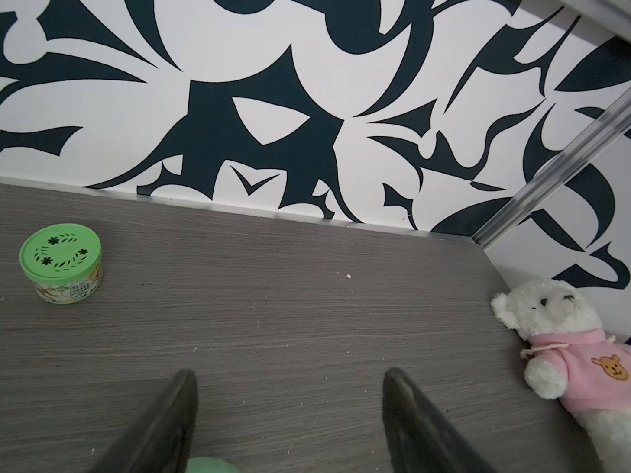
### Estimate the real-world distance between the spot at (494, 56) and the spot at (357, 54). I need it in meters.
roughly 0.216 m

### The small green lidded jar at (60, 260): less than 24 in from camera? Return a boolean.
True

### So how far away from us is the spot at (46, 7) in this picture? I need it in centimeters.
It's roughly 26.2 cm from the lens.

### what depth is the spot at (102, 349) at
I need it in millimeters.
282 mm from the camera.

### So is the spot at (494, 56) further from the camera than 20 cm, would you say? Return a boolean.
True

